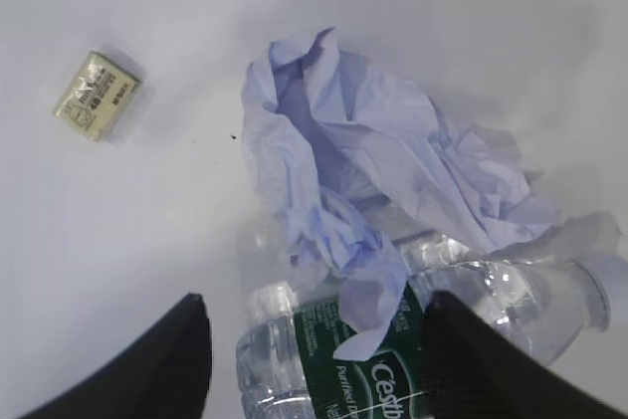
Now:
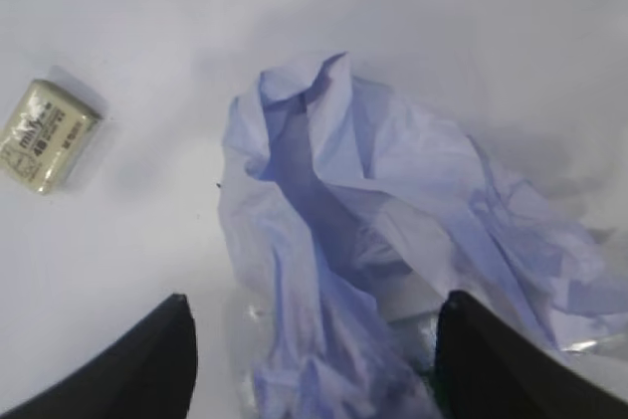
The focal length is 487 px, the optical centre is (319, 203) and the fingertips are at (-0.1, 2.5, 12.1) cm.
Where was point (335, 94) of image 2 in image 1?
[326, 58]
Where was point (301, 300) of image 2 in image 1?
[304, 186]
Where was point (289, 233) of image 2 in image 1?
[295, 149]
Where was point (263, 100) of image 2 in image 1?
[272, 63]
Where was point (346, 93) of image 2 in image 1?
[335, 57]
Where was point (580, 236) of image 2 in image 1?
[512, 169]
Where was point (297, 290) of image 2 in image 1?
[301, 182]
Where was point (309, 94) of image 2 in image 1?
[305, 60]
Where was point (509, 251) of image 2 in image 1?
[457, 174]
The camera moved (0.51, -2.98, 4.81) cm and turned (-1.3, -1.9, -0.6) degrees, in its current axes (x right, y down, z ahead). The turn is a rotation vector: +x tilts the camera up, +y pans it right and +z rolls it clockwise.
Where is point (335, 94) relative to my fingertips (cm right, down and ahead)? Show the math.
Same point in image 1: (326, 58)
Lens distortion: small
Corrected for the turn = (326, 58) rotated by (1.3, 1.9, 0.6) degrees = (344, 46)
Parallax in y = 46 - 94 = -48 px
Pixels from centre = 46 - 203 = -157 px
Depth = (focal length × move down - pixels from centre × move ahead) / parallax = (487 × (-2.98) - (-157) × 4.81) / (-48) = (-1451.26 - (-755.17)) / (-48) = -696.09 / (-48) = 14.5 cm
Right of the camera = (x - centre x) × depth / focal length = (335 - 319) × 14.5 / 487 = 0.5 cm
Down from the camera = (y - centre y) × depth / focal length = (94 - 203) × 14.5 / 487 = -3.2 cm
Offset = (right, down, depth) - fingertips = (0.5, -3.2, 14.5) - (-0.1, 2.5, 12.1) = (0.6, -5.7, 2.4) cm
Is that point where the fingertips would close? no
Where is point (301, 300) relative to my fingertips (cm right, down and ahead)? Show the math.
Same point in image 1: (304, 186)
Lens distortion: small
Corrected for the turn = (304, 186) rotated by (1.3, 1.9, 0.6) degrees = (320, 175)
Parallax in y = 175 - 300 = -125 px
Pixels from centre = 175 - 203 = -28 px
Depth = (focal length × move down - pixels from centre × move ahead) / parallax = (487 × (-2.98) - (-28) × 4.81) / (-125) = (-1451.26 - (-134.68)) / (-125) = -1316.58 / (-125) = 10.5 cm
Right of the camera = (x - centre x) × depth / focal length = (301 - 319) × 10.5 / 487 = -0.4 cm
Down from the camera = (y - centre y) × depth / focal length = (300 - 203) × 10.5 / 487 = 2.1 cm
Offset = (right, down, depth) - fingertips = (-0.4, 2.1, 10.5) - (-0.1, 2.5, 12.1) = (-0.3, -0.4, -1.6) cm
Is that point where the fingertips would close? maybe
